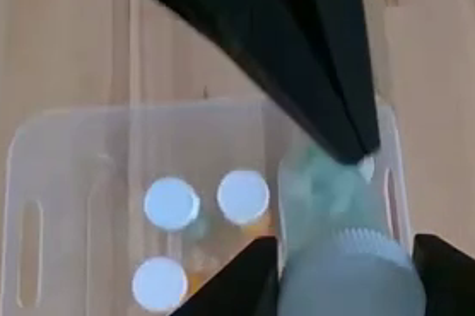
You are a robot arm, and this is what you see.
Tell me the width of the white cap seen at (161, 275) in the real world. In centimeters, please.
2.7

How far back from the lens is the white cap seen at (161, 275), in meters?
0.273

